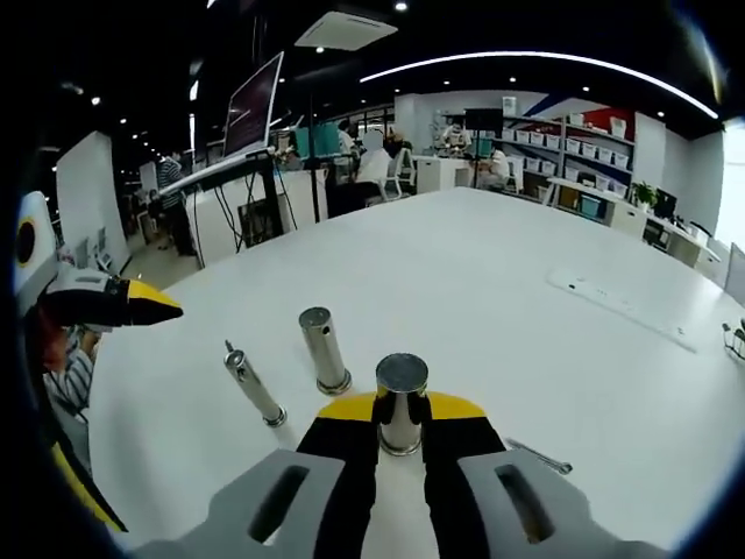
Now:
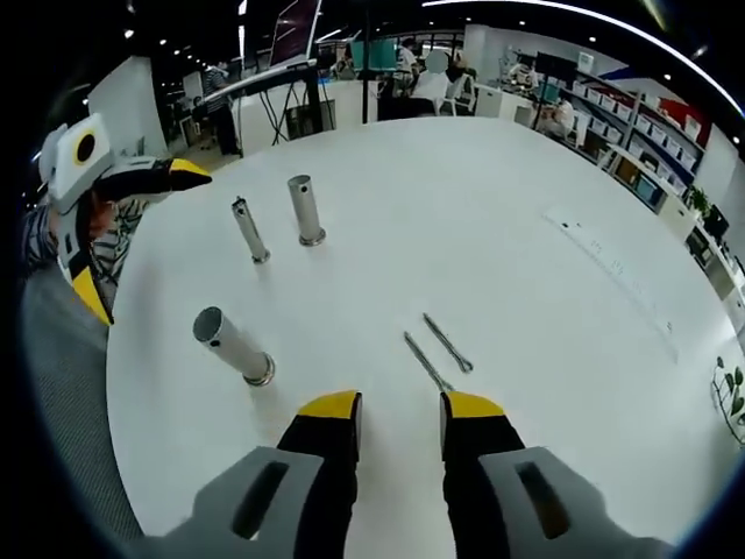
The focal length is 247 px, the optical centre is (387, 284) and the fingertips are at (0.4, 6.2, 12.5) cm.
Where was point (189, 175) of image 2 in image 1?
[152, 304]
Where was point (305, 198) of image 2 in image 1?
[328, 340]
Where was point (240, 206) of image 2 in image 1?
[238, 364]
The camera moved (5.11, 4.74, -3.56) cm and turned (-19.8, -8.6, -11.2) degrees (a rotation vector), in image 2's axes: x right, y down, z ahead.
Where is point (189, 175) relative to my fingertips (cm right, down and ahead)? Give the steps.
In image 1: (152, 304)
Lens distortion: too large to triangulate
Depth by eye: about 15.0 cm
Right of the camera: about -17.8 cm
Down from the camera: about -9.8 cm
Offset = (right, down, depth) - fingertips = (-17.8, -9.8, 15.0) - (0.4, 6.2, 12.5) = (-18.2, -16.0, 2.5) cm
Is that point where the fingertips would close? no
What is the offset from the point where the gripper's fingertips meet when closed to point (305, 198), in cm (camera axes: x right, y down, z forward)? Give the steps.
In image 1: (328, 340)
Lens distortion: too large to triangulate
Depth by eye: about 18.2 cm
Right of the camera: about -6.6 cm
Down from the camera: about -6.9 cm
Offset = (right, down, depth) - fingertips = (-6.6, -6.9, 18.2) - (0.4, 6.2, 12.5) = (-7.0, -13.1, 5.7) cm
Is that point where the fingertips would close? no
